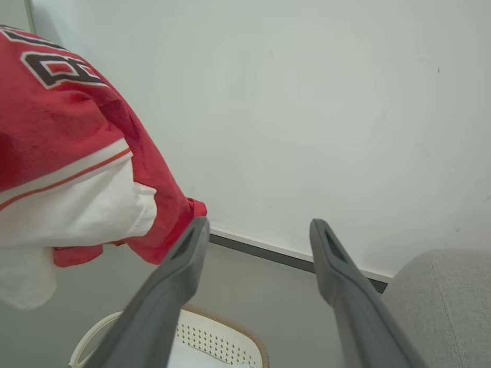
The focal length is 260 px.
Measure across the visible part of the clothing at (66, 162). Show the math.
Real size: about 17.3 cm
Edge pixels: (66, 50), (66, 265)
Apparent size = 265 - 50 = 215 px
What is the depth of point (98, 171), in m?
0.198
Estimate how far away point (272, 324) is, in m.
0.653
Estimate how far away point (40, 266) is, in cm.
20.4
